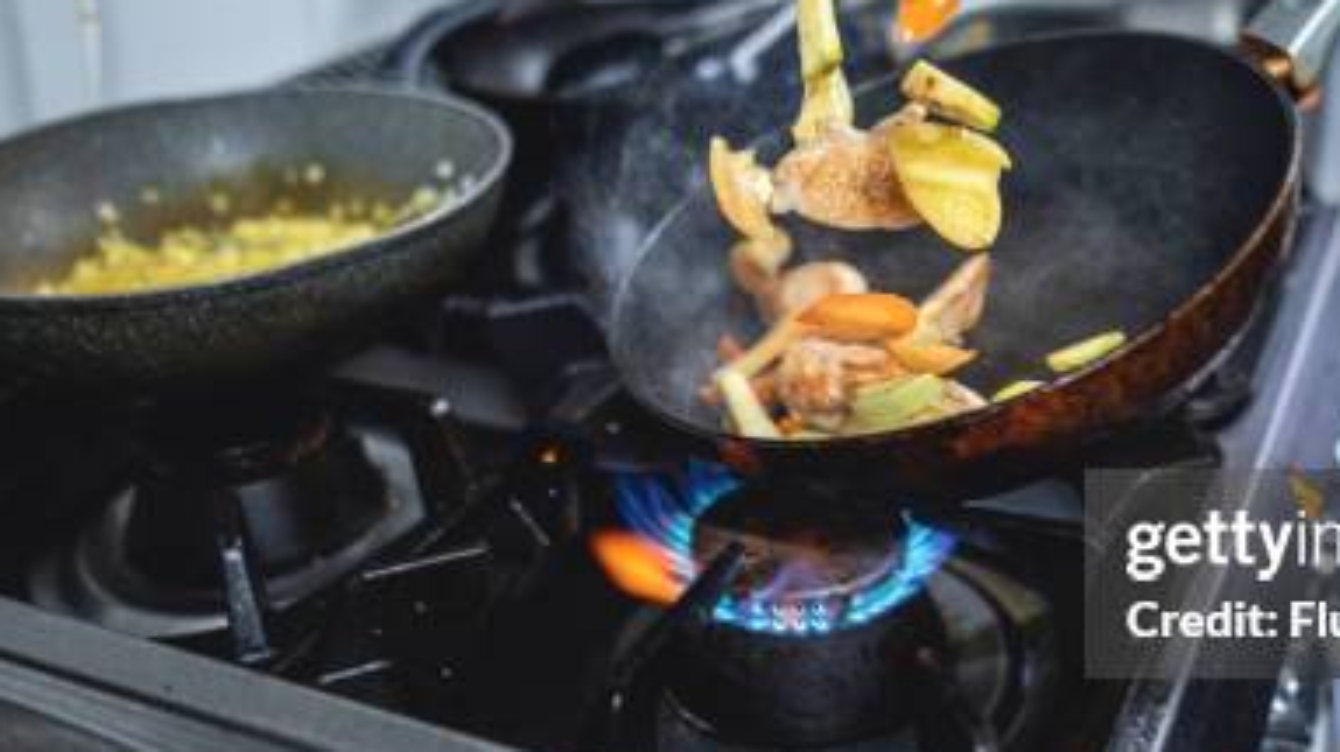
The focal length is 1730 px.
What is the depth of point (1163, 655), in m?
0.592
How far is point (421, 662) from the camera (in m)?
0.606
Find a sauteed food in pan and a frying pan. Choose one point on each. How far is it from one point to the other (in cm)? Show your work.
Sauteed food in pan: pixel (229, 243), depth ≈ 76.2 cm
Frying pan: pixel (1072, 239), depth ≈ 81.0 cm
Offset across the image ≈ 37.6 cm
Depth offset = 81.0 - 76.2 = 4.8 cm
Total distance = sqrt(offset across the image^2 + depth offset^2) = sqrt(37.6^2 + 4.8^2) = 37.9 cm
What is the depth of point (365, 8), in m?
1.030
